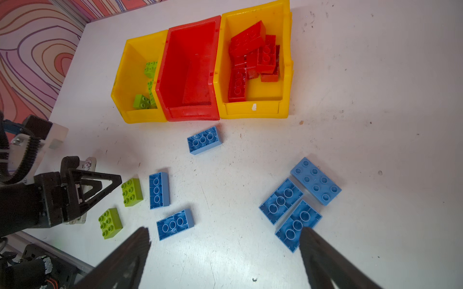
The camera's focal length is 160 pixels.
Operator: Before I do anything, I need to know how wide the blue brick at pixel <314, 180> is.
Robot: 3.3 cm.
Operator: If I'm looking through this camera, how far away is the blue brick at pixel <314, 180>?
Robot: 24.1 cm.
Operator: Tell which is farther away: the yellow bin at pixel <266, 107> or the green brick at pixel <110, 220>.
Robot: The green brick.
